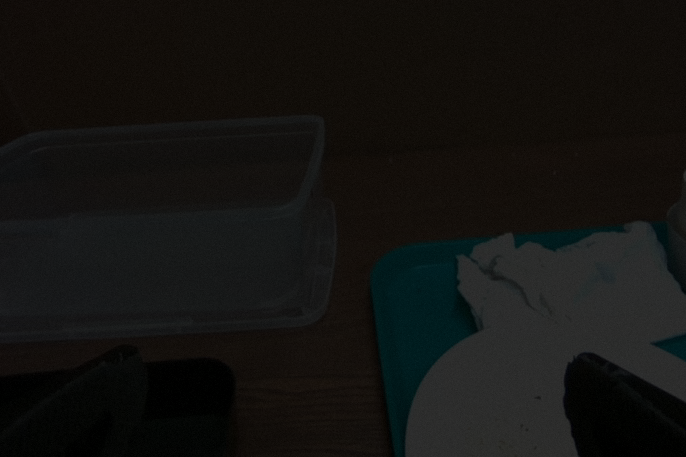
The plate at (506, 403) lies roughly 196 mm from the fingertips.
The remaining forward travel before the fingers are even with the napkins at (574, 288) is 186 mm.
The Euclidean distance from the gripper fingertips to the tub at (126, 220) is 253 mm.
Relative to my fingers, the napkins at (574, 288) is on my right.
